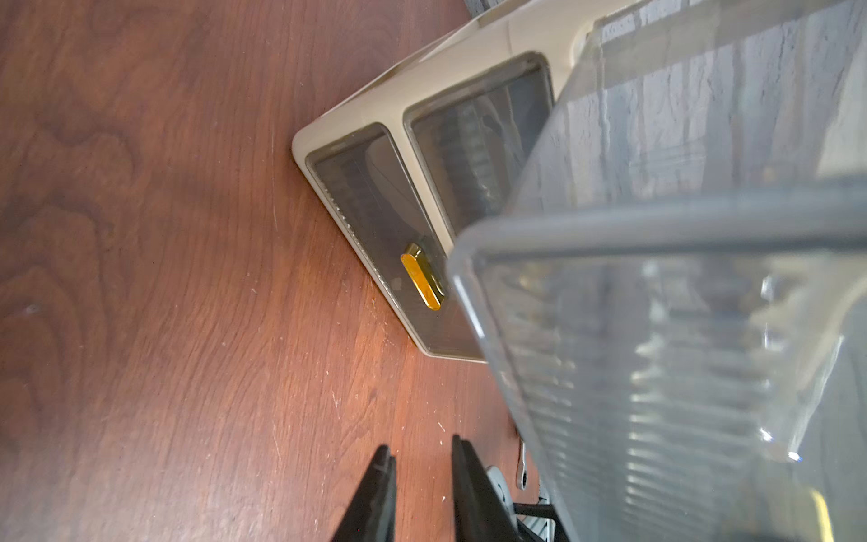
With respect to the gripper tips, the lateral displacement of the gold handle is 0.3 centimetres left.
The remaining forward travel before the fingers are even with the gold handle is 11.9 centimetres.
